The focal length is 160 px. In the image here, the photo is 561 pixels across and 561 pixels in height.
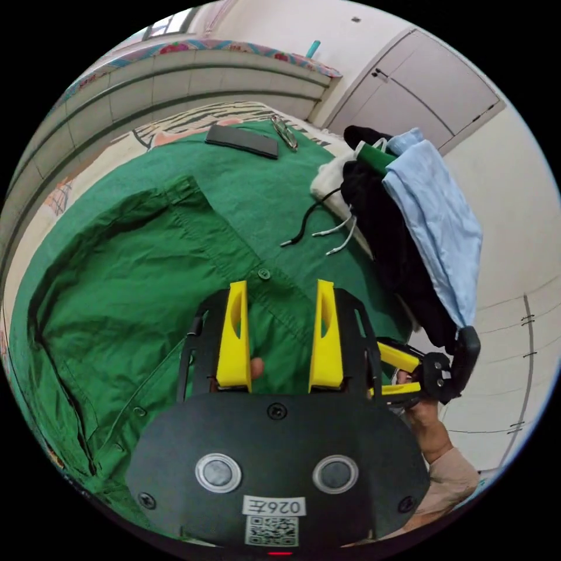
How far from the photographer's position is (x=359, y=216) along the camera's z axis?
0.28 metres

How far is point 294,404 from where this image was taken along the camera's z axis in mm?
48

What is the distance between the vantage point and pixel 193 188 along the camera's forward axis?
0.20 meters

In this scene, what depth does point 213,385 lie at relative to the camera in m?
0.06

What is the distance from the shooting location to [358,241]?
32.0cm

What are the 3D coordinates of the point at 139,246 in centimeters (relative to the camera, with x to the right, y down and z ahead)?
(-19.2, -5.2, 16.7)

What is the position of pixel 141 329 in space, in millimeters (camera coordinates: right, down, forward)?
(-168, 53, 149)

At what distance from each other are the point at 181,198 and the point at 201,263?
11.5 cm

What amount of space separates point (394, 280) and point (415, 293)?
0.05 meters

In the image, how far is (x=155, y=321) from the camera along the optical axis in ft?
0.52

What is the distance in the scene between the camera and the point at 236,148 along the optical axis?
0.28 m

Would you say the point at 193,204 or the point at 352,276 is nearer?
the point at 193,204

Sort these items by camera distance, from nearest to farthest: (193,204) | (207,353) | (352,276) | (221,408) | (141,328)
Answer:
(221,408) < (207,353) < (141,328) < (193,204) < (352,276)

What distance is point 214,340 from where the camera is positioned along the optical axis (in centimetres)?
7.7

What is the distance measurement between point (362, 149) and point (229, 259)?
0.28m

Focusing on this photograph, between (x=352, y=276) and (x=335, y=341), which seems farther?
(x=352, y=276)

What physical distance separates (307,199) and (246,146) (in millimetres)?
190

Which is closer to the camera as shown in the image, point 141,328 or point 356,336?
point 356,336

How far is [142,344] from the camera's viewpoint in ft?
0.47

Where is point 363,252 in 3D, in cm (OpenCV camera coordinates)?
(17.3, -7.1, 32.3)

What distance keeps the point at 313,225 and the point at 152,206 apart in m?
0.27

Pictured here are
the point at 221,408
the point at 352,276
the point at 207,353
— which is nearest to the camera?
the point at 221,408

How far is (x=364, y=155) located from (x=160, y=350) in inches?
16.13
